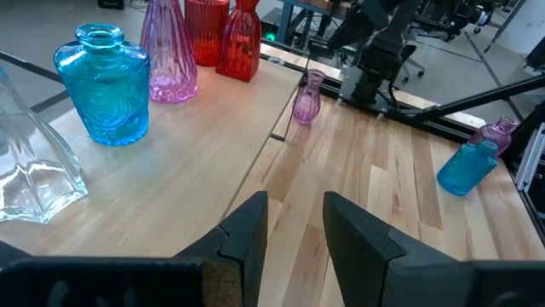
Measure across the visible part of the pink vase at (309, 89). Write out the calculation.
Actual size ≈ 11.1 cm
Edges: (305, 122), (312, 69)
Size in pixels = √((312 - 305)² + (122 - 69)²) = 53 px
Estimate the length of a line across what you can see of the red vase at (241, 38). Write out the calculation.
Actual size ≈ 5.0 cm
Edges: (223, 35), (260, 42)
Size in pixels = √((260 - 223)² + (42 - 35)²) = 38 px
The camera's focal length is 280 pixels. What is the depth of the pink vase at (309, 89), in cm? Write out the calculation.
Depth = focal length · actual size / size in pixels = 280 · 11.1 / 53 = 58.6 cm
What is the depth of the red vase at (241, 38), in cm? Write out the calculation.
Depth = focal length · actual size / size in pixels = 280 · 5.0 / 38 = 36.8 cm
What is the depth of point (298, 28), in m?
2.591
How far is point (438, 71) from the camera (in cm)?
349.5
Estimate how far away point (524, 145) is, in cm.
62.4
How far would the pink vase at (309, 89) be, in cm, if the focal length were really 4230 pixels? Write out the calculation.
Depth = focal length · actual size / size in pixels = 4230 · 11.1 / 53 = 885.9 cm
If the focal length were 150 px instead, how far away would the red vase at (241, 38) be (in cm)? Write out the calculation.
Depth = focal length · actual size / size in pixels = 150 · 5.0 / 38 = 19.7 cm
